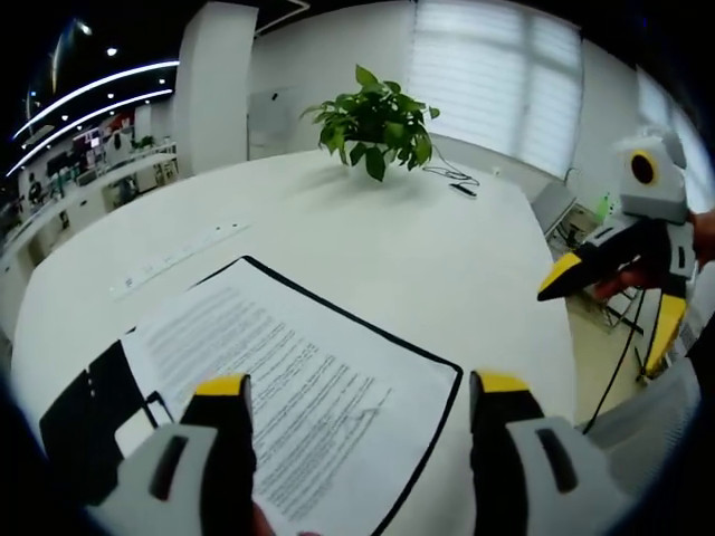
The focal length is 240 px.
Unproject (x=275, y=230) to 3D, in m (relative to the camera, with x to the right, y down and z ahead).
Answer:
(-0.150, -0.066, 0.393)

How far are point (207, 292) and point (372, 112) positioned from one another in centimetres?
61.9

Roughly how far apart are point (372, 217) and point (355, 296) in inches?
9.54

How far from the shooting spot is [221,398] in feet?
0.236

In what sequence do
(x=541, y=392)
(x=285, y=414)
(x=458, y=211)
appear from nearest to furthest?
1. (x=285, y=414)
2. (x=541, y=392)
3. (x=458, y=211)

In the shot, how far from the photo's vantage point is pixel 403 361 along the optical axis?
0.197m

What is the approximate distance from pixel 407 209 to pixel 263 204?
33.3 centimetres

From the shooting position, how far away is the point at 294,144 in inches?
103.42

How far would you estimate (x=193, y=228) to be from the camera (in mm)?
380

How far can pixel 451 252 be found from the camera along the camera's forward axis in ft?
1.289

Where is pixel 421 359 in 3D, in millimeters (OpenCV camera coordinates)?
(56, 84, 201)

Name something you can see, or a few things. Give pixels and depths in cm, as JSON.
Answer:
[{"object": "plant", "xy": [374, 117], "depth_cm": 57.2}, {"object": "page", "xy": [280, 381], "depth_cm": 16.9}]

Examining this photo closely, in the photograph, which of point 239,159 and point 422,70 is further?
point 239,159

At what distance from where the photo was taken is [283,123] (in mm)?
2483

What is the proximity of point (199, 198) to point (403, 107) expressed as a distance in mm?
649

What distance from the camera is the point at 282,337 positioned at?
20.5 centimetres

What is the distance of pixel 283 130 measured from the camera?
100.82 inches

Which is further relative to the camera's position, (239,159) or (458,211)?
(239,159)
